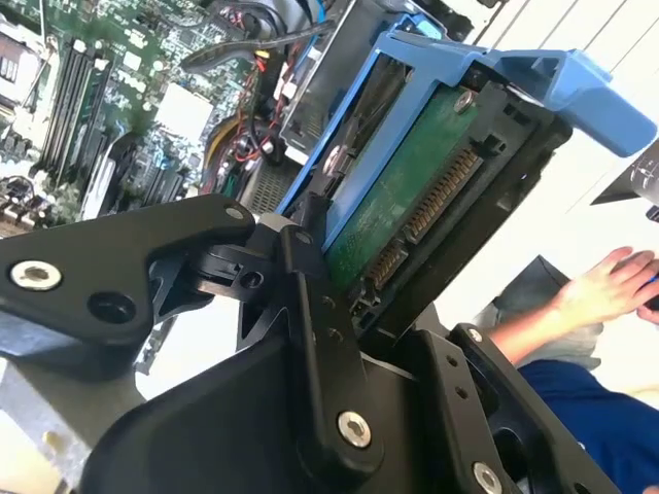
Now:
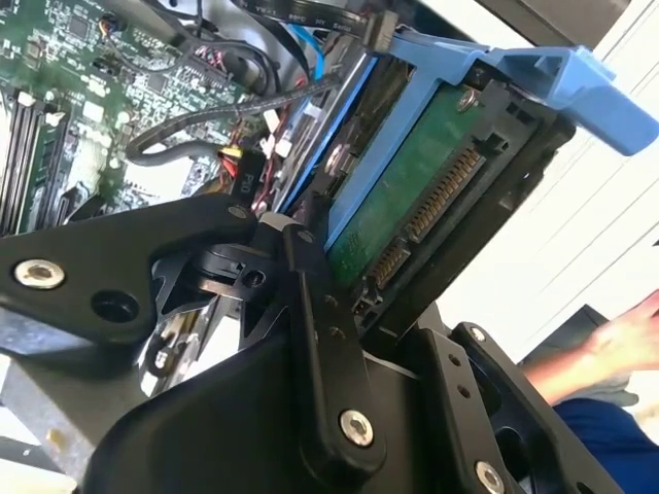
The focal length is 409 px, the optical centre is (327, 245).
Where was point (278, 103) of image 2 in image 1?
[290, 39]
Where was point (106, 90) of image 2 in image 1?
[144, 42]
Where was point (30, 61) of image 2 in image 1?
[84, 15]
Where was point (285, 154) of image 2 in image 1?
[291, 96]
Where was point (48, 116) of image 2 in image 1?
[97, 61]
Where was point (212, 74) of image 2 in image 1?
[233, 31]
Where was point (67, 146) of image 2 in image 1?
[108, 90]
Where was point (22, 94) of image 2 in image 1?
[77, 41]
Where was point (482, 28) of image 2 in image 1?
out of view
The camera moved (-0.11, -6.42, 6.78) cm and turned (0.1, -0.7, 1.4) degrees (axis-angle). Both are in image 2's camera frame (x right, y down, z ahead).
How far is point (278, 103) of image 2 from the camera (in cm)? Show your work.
Same point in image 1: (290, 39)
Lens distortion: small
Corrected for the turn = (290, 39) rotated by (-0.1, 0.7, -1.4) degrees = (290, 41)
Parallax in y = 41 - 103 = -62 px
Pixels from centre = 41 - 245 = -204 px
Depth = (focal length * move down - pixels from centre * move ahead) / parallax = (409 * (-6.42) - (-204) * 6.78) / (-62) = (-2625.78 - (-1383.12)) / (-62) = -1242.66 / (-62) = 20.0 cm
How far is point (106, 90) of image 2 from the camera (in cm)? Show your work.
Same point in image 1: (144, 42)
Lens distortion: small
Corrected for the turn = (144, 42) rotated by (-0.1, 0.7, -1.4) degrees = (145, 48)
Parallax in y = 48 - 90 = -42 px
Pixels from centre = 48 - 245 = -197 px
Depth = (focal length * move down - pixels from centre * move ahead) / parallax = (409 * (-6.42) - (-197) * 6.78) / (-42) = (-2625.78 - (-1335.66)) / (-42) = -1290.12 / (-42) = 30.7 cm
